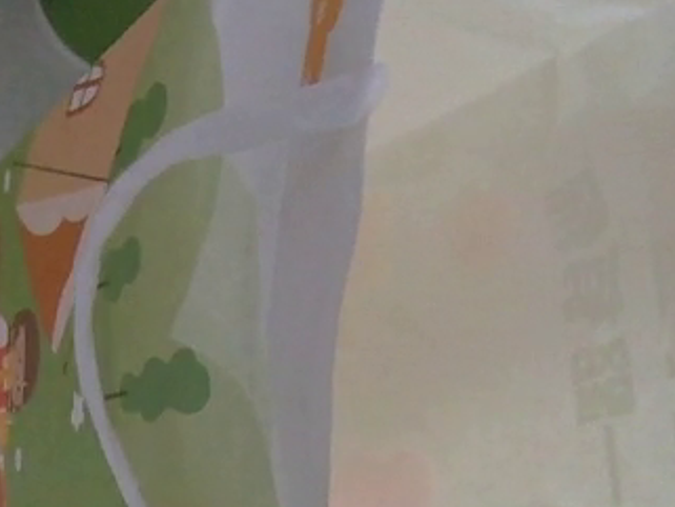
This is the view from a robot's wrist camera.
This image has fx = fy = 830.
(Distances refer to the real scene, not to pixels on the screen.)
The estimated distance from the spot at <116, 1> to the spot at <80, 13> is 28 millimeters.
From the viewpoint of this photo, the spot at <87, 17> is 315 millimeters away.
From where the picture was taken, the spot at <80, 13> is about 314 millimeters away.
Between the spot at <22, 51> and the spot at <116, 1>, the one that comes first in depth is the spot at <116, 1>.
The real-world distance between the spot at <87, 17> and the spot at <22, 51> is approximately 43 millimeters.
